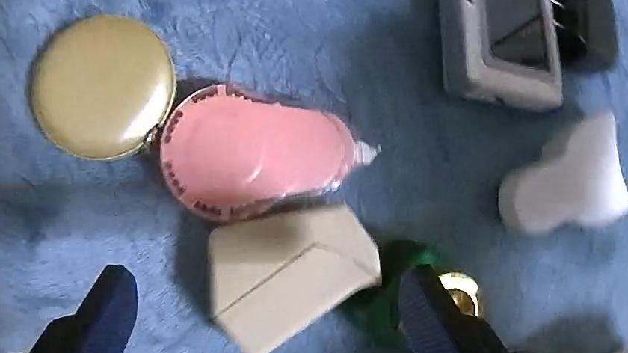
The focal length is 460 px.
Prompt: i wonder if the beige wedge-shaped box at (289, 286) is wider than 9 centimetres
Response: nope

Prompt: Please tell me how long the beige wedge-shaped box at (289, 286) is. Use centimeters. Don't use digits.
Response: six centimetres

Prompt: How far off is the beige wedge-shaped box at (289, 286) from whoever took this picture, in centimeters? Don't use digits.
Response: fifteen centimetres

